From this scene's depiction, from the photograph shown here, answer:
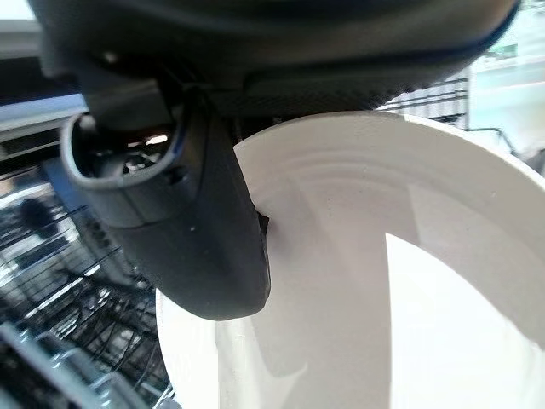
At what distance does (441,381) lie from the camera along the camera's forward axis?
101 millimetres

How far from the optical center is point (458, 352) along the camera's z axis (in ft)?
0.334

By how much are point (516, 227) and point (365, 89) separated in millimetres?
79

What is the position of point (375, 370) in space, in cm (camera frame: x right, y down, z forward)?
(4.6, 6.8, 11.2)

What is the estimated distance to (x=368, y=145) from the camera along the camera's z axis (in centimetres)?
9.7

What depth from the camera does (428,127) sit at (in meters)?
0.086

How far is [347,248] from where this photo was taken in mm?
116

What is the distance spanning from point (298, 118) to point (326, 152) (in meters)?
0.019

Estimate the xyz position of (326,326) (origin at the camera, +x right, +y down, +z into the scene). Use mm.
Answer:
(27, 54, 122)

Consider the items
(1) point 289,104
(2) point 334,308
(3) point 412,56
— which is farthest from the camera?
(2) point 334,308

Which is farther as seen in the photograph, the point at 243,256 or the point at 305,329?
the point at 305,329

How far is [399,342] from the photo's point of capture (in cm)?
11.1

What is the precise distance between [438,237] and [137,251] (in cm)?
11.0

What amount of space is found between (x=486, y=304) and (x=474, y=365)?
0.078 ft

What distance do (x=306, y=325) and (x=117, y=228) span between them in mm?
99

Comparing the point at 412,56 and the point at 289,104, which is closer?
the point at 412,56

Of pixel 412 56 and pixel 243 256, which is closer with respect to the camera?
pixel 412 56

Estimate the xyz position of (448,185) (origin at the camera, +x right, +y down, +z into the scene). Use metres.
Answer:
(0.067, -0.011, 0.097)

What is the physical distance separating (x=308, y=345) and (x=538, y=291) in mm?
93

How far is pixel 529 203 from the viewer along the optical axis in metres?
0.084

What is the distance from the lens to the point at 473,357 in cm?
10.0

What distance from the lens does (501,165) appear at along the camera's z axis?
8.4cm

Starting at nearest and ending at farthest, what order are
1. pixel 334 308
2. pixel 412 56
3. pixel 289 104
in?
pixel 412 56 < pixel 289 104 < pixel 334 308
